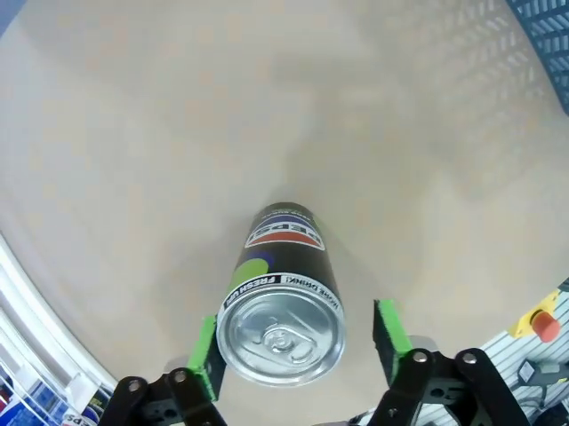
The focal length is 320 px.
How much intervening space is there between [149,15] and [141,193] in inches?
6.05

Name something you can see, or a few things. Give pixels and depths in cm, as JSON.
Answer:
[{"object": "can", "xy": [283, 303], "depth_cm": 11.7}]

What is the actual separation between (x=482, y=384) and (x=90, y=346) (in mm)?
387

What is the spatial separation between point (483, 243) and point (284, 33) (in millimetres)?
246

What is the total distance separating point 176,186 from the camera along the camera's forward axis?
251 mm

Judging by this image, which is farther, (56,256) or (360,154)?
(56,256)

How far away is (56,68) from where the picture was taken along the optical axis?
21.7 cm

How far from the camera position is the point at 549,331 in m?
0.332

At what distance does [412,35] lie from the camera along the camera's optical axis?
207mm

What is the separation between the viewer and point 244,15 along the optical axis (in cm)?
20.8

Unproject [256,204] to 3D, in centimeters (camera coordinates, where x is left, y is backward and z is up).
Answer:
(2.7, -25.4, 2.0)

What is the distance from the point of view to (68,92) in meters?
0.226

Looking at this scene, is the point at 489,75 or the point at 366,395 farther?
the point at 366,395

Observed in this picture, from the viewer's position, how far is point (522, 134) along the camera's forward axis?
0.226m

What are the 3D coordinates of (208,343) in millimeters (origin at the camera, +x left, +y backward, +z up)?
(33, -121, -46)

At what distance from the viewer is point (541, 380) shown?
44.4 cm

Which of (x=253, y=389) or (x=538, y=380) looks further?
(x=538, y=380)

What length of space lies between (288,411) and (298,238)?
0.258m
